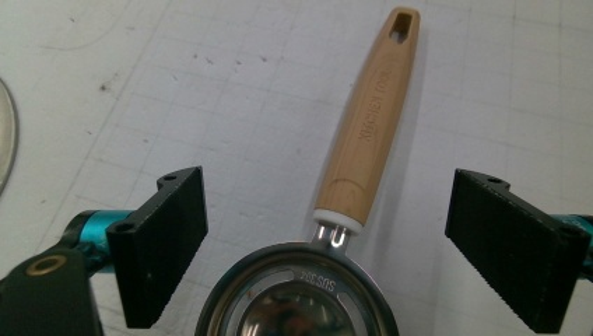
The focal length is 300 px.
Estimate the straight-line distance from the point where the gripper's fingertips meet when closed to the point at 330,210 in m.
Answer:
0.01

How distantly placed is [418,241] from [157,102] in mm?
147

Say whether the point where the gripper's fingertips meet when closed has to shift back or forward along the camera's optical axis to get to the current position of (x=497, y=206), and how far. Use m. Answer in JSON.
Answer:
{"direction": "back", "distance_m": 0.038}

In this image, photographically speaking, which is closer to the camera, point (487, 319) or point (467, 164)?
point (487, 319)

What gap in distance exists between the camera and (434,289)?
0.12m

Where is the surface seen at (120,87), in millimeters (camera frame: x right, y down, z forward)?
(-97, -44, 166)

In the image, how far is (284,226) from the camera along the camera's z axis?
0.14 meters

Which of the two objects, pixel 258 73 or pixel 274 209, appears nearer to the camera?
pixel 274 209

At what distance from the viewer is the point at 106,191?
0.15m

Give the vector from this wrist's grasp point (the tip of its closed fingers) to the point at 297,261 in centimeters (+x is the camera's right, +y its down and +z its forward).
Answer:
(-0.9, 2.9, 0.7)

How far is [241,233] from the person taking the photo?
0.14 metres

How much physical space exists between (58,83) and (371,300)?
7.73 inches

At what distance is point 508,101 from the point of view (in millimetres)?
153

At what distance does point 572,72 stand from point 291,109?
148 millimetres

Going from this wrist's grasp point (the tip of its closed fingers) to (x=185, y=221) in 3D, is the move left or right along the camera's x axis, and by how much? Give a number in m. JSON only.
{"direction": "left", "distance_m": 0.041}

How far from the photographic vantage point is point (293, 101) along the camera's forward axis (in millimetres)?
158

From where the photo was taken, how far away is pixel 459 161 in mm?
144

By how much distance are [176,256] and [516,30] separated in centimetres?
20.4

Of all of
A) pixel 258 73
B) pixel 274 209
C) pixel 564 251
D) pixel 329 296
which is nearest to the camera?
pixel 564 251

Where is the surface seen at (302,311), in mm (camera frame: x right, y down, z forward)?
(2, 56, 118)

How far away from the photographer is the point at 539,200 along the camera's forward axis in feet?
0.45

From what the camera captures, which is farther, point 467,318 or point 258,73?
point 258,73

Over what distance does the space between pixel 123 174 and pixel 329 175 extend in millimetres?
101

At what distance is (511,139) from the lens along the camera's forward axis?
0.15m

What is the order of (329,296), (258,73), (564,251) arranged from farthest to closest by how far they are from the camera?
(258,73) > (329,296) > (564,251)

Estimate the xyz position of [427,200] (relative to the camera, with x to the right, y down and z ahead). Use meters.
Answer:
(0.059, 0.015, 0.138)

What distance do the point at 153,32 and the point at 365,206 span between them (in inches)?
6.20
